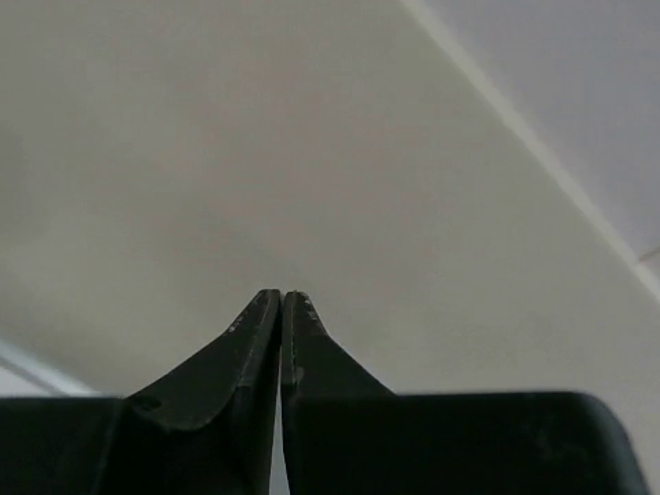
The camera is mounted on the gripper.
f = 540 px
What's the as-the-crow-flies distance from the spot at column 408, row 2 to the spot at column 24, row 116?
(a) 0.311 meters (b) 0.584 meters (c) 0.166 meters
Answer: a
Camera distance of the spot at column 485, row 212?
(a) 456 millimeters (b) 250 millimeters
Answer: a
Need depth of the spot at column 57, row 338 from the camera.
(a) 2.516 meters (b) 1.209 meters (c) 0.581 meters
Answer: c
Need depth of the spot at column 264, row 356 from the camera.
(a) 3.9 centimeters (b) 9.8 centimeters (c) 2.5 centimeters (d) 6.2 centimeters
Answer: b
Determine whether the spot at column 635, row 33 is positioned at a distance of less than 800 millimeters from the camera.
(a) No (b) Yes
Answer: b
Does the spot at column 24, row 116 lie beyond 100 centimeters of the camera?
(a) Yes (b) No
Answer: b
